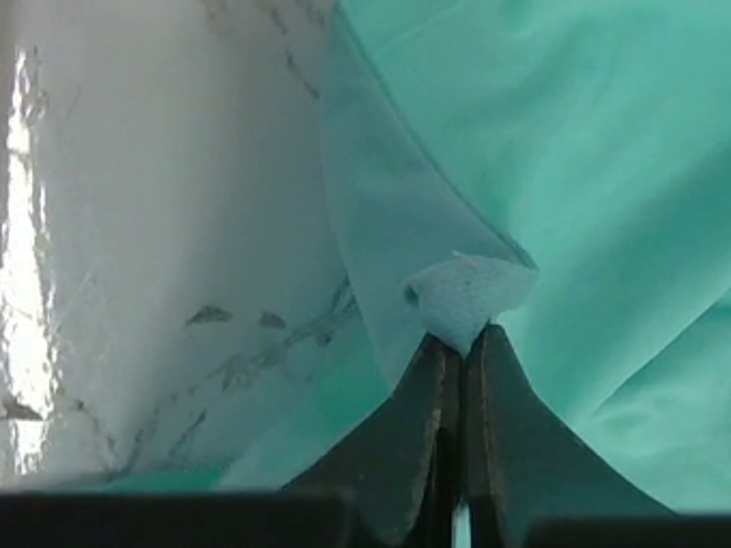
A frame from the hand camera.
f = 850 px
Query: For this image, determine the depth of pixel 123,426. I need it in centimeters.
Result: 28.6 cm.
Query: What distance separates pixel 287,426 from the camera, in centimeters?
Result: 29.4 cm.
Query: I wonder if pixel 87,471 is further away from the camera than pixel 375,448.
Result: Yes.
